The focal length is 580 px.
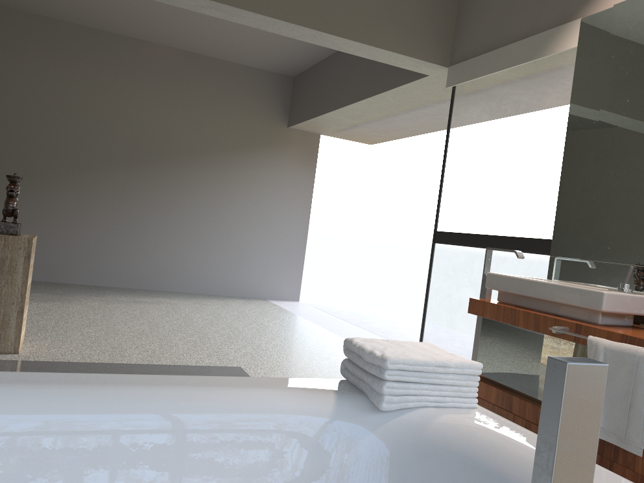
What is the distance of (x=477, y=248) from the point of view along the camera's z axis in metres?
6.37

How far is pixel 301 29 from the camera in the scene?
12.9 feet

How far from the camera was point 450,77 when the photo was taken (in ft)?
14.1

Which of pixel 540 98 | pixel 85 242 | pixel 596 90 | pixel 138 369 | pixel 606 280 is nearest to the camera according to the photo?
pixel 606 280

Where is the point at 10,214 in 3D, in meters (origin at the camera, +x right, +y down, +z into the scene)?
(-1.89, -0.16, 3.48)

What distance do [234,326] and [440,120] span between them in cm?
303

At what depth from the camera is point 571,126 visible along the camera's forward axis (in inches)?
124

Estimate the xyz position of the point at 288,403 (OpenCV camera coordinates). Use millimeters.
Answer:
(-87, 428, 1521)

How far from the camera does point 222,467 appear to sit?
4.59 ft

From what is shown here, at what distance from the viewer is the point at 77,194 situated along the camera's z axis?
674cm

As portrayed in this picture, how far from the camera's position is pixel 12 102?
6.43 metres

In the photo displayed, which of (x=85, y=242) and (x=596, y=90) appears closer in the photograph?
(x=596, y=90)

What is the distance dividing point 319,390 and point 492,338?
1.60 metres

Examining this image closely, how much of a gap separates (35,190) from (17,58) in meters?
1.48

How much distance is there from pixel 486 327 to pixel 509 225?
3270 millimetres

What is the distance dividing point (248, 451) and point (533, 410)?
161 cm

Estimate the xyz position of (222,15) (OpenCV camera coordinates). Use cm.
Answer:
(-67, -151, 384)

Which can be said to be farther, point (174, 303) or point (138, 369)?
point (174, 303)

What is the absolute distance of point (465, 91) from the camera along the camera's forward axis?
10.2m

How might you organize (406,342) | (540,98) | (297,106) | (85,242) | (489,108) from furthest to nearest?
(489,108) → (540,98) → (297,106) → (85,242) → (406,342)

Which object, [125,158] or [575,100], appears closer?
[575,100]

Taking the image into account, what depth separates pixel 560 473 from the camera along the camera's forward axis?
11.9 inches

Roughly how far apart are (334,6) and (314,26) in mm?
214
